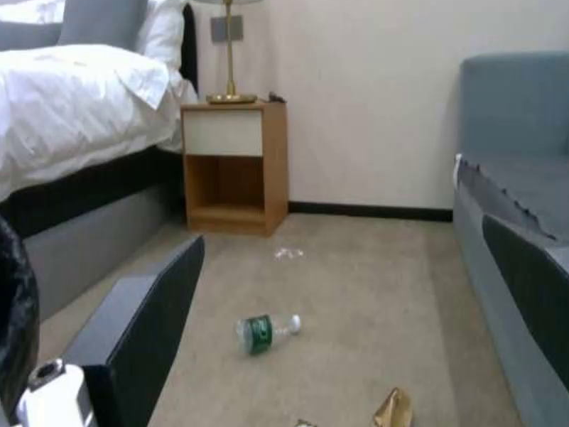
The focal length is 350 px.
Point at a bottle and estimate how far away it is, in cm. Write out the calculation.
Location: (258, 333)
Edges: (239, 339), (301, 326)
Apparent size = √((301 − 239)² + (339 − 326)²) = 63 px
Real size ≈ 16.6 cm
Depth = focal length × real size / apparent size = 350 × 16.6 / 63 = 92.2 cm
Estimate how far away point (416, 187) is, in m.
1.692
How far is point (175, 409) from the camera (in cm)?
71.6
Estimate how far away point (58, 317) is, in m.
1.007
